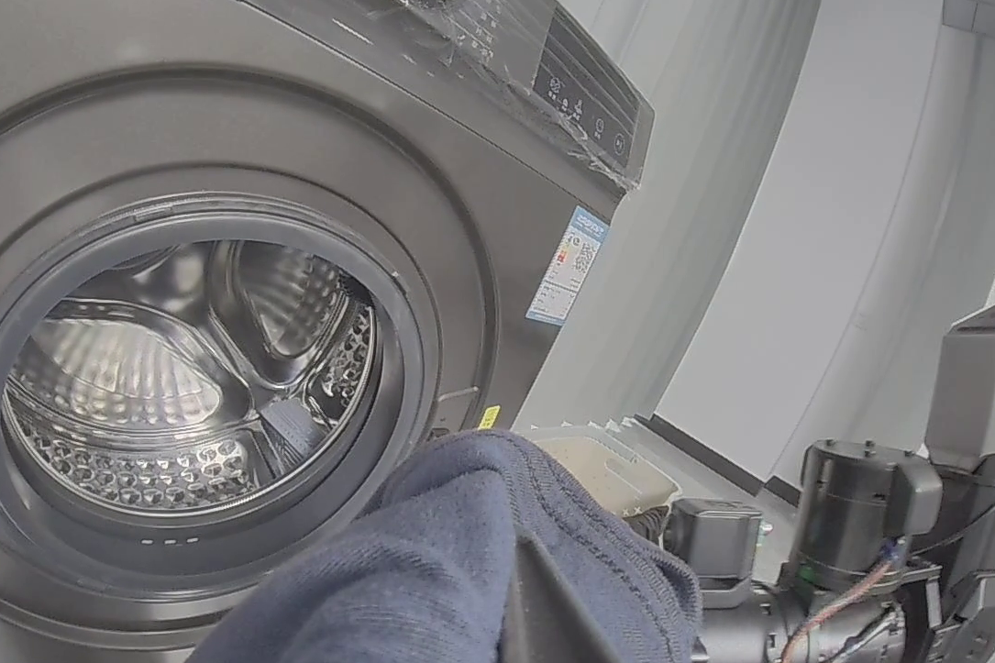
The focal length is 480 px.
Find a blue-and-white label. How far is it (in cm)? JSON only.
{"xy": [585, 233], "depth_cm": 44.3}
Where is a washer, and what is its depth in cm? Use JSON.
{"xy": [230, 170], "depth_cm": 23.8}
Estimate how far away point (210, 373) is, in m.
0.567
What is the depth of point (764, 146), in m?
2.147
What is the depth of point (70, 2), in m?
0.150
